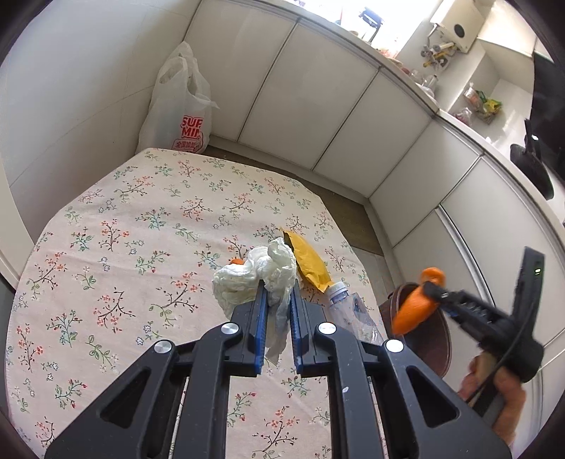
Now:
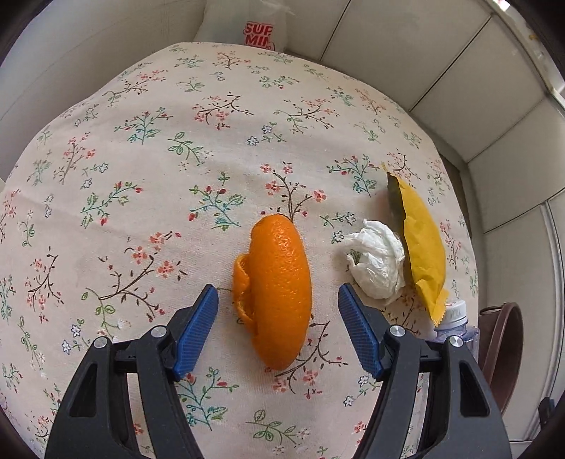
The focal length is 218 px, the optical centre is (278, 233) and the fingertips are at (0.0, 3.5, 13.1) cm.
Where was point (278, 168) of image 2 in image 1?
[231, 238]
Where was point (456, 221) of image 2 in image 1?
[338, 246]
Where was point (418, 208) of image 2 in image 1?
[301, 244]
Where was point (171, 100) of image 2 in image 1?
[165, 202]
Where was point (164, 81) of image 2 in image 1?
[154, 187]
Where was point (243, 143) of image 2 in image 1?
[211, 228]
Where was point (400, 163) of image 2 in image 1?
[294, 222]
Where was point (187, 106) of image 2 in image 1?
[176, 207]
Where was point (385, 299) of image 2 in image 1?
[295, 289]
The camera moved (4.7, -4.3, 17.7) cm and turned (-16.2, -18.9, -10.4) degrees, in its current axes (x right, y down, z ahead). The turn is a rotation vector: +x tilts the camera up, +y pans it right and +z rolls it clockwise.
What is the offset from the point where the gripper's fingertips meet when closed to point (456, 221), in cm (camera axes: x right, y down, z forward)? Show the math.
Same point in image 1: (338, 246)
Lens distortion: too large to triangulate
Depth by eye ≈ 21.3 cm
Right of the camera ≈ 23.1 cm
Down from the camera ≈ -1.6 cm
Offset = (right, down, depth) − fingertips = (23.1, -1.6, 21.3) − (0.0, 3.5, 13.1) = (23.1, -5.1, 8.2) cm
Between the fingers? no
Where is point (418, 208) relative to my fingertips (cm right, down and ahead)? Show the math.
Same point in image 1: (301, 244)
Lens distortion: too large to triangulate
Depth by eye ≈ 14.4 cm
Right of the camera ≈ 10.9 cm
Down from the camera ≈ -2.0 cm
Offset = (right, down, depth) − fingertips = (10.9, -2.0, 14.4) − (0.0, 3.5, 13.1) = (10.9, -5.5, 1.3) cm
Between the fingers? no
